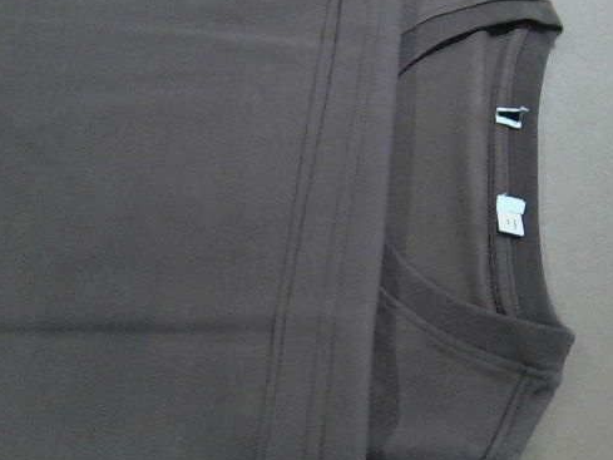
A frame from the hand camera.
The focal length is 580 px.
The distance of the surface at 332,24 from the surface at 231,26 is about 5.2 centimetres.
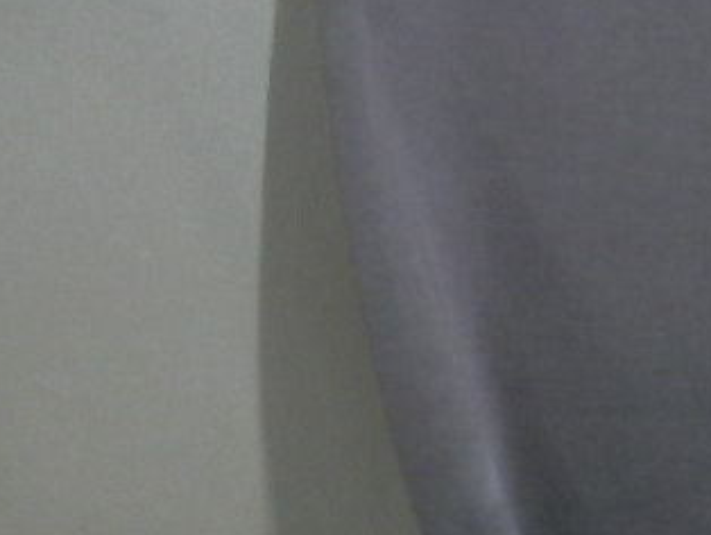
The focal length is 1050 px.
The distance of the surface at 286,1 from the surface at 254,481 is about 8.6 centimetres.
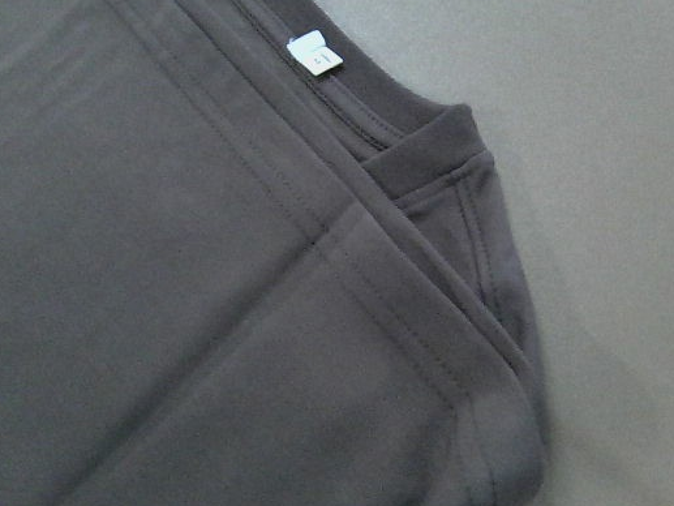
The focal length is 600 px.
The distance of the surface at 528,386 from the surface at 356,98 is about 11.3 centimetres.
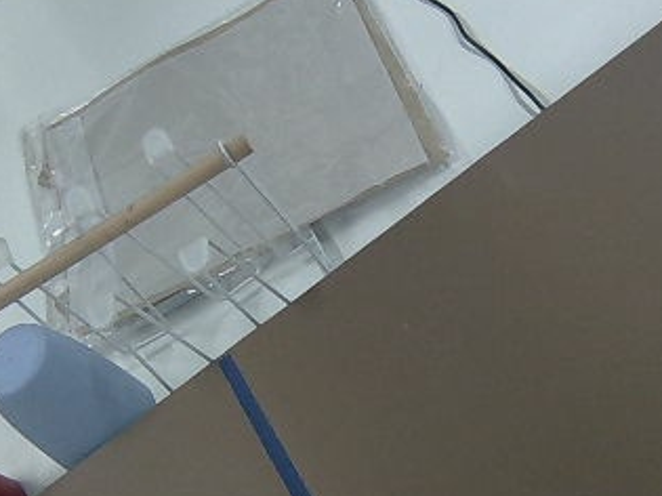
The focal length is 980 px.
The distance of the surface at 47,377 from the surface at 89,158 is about 35.0 centimetres.
